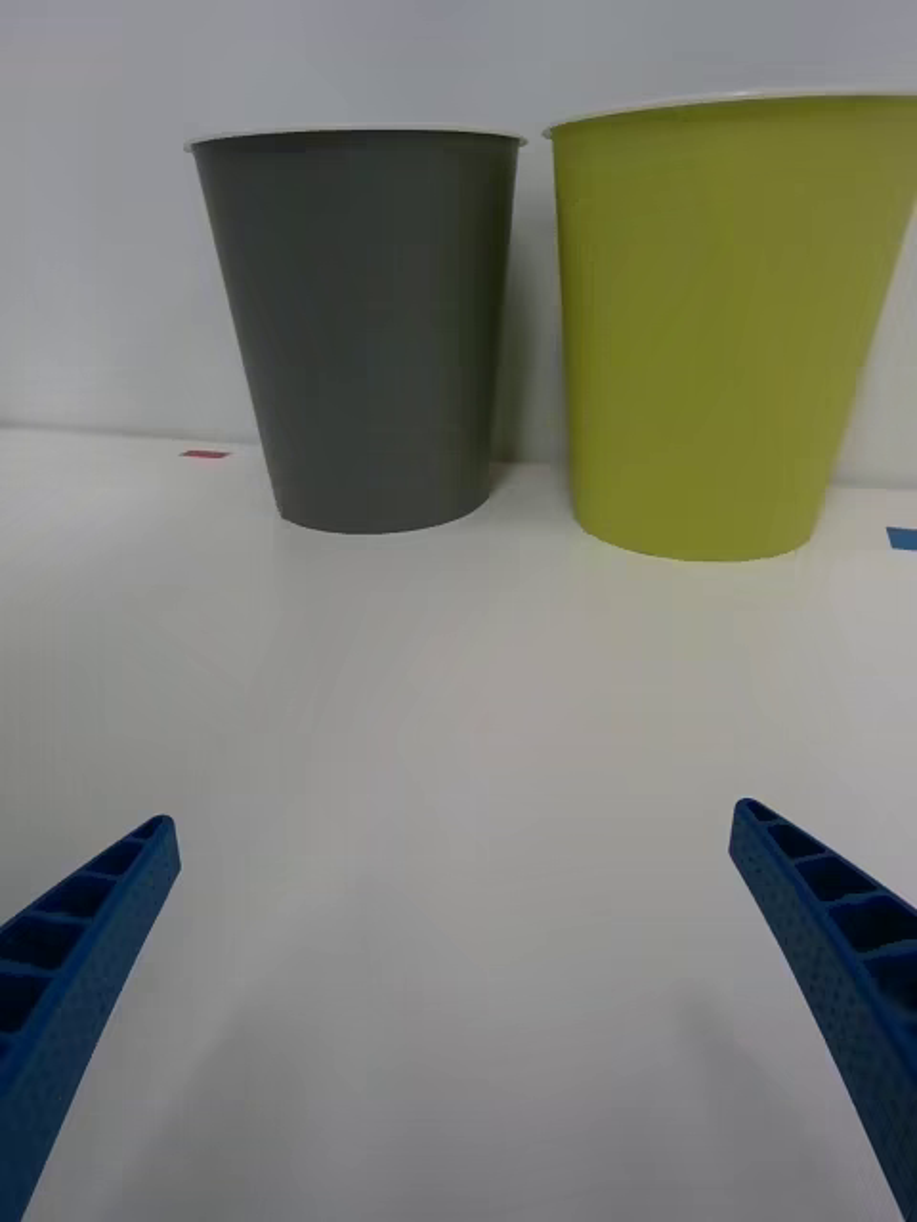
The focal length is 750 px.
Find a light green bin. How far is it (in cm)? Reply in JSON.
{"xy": [721, 312], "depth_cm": 37.6}
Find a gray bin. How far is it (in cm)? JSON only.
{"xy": [367, 312], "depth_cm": 42.7}
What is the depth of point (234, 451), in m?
0.698
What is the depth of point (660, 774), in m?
0.278
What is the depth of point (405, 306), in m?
0.430
